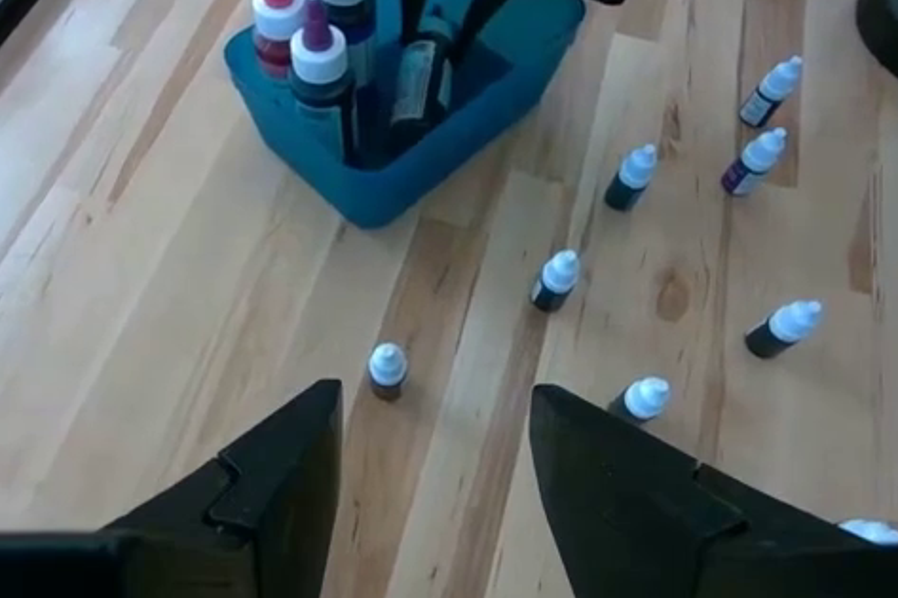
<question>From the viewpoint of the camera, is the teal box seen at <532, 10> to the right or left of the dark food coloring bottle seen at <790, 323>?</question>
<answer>left</answer>
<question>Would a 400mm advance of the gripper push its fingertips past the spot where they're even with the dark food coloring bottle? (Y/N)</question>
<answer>Y</answer>
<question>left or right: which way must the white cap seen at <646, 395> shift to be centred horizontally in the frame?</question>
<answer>left</answer>
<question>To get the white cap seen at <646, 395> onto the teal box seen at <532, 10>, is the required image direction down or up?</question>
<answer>up</answer>
